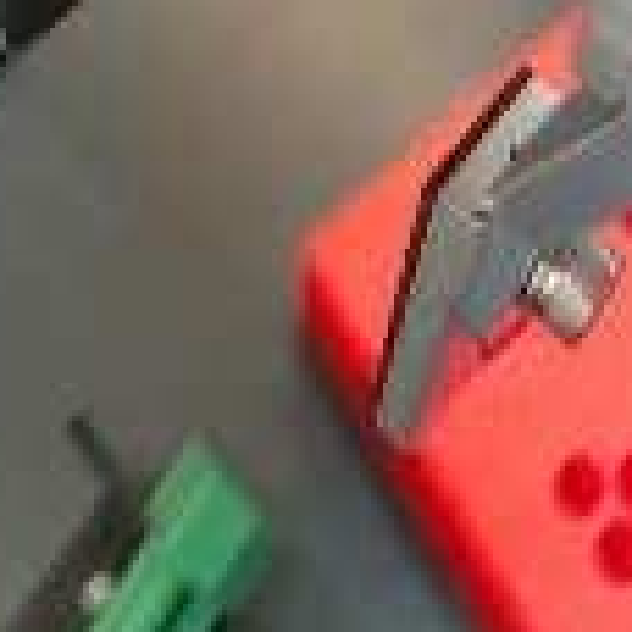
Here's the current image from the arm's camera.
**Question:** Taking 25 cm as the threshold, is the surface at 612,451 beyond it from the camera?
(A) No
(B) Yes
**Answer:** (B) Yes

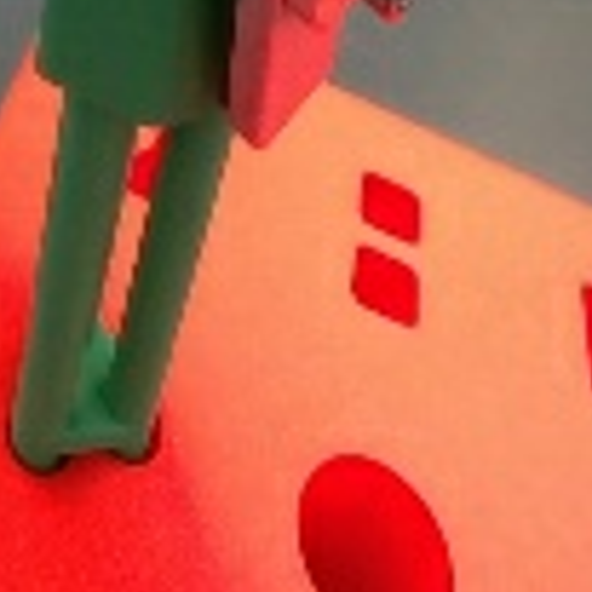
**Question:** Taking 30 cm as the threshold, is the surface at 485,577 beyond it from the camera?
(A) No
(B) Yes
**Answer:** (A) No

